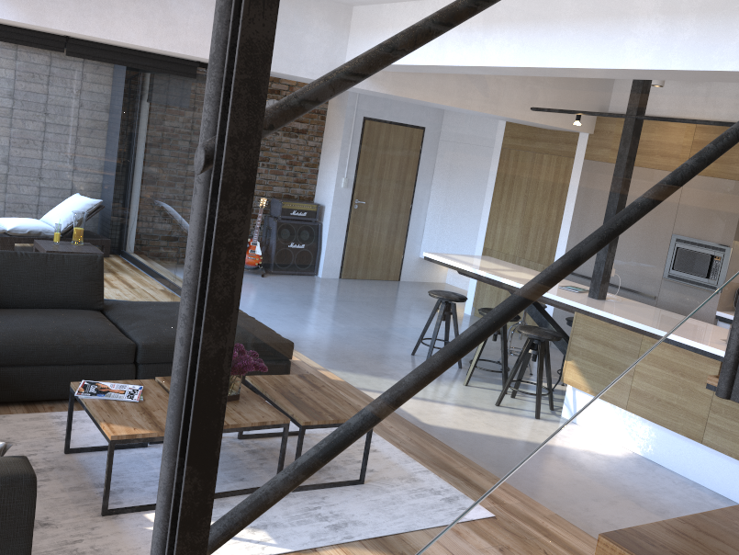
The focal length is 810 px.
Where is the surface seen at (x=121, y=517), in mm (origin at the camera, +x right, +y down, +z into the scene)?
(-1012, 980, 3296)

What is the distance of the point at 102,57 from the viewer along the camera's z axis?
596 cm

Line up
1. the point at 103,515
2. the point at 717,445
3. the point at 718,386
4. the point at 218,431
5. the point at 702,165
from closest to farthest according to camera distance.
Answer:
the point at 218,431 → the point at 702,165 → the point at 718,386 → the point at 103,515 → the point at 717,445

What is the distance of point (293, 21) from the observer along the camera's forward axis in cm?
61

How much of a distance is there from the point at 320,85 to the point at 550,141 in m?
0.26

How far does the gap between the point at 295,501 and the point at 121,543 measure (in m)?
2.68

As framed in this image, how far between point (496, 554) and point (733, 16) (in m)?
3.03

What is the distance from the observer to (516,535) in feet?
12.3

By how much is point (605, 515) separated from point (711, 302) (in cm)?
323

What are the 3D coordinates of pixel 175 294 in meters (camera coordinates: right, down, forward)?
(-1.64, 0.14, 6.87)

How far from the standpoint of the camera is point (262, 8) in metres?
0.59

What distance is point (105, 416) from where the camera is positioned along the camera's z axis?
3.41m

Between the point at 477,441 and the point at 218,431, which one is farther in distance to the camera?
the point at 477,441

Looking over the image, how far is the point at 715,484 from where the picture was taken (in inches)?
207

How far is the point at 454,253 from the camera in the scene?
75 cm

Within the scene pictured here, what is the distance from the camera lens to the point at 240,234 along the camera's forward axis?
62cm

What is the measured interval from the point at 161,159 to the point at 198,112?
49cm

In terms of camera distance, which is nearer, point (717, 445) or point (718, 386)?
point (718, 386)

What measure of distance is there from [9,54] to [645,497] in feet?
18.0

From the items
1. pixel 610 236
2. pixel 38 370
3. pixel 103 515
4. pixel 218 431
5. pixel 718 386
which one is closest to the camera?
pixel 218 431

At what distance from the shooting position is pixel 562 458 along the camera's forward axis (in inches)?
213

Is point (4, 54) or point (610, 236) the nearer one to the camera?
point (610, 236)

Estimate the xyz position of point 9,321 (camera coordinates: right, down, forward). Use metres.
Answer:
(-1.99, 0.24, 4.46)
